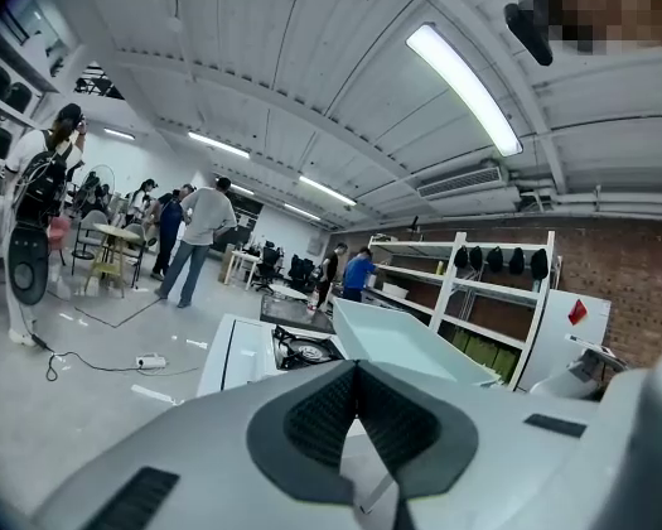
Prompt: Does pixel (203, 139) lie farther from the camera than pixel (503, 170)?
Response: yes

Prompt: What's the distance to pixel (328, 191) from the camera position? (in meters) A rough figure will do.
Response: ~3.6 m

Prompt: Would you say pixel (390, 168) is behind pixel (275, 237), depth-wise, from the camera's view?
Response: no

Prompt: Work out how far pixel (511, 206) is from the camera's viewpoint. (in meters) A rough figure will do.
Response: ~1.7 m

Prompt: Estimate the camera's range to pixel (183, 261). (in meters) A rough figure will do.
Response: ~2.2 m

